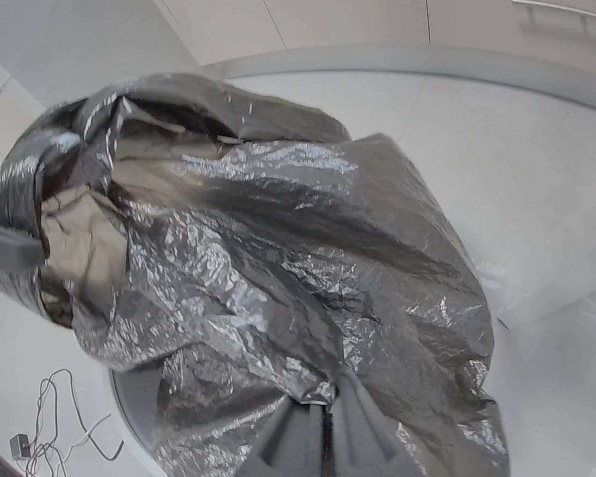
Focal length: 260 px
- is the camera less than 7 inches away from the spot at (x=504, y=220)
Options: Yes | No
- No
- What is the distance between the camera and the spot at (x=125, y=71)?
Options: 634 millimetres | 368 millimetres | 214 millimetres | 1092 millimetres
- 634 millimetres
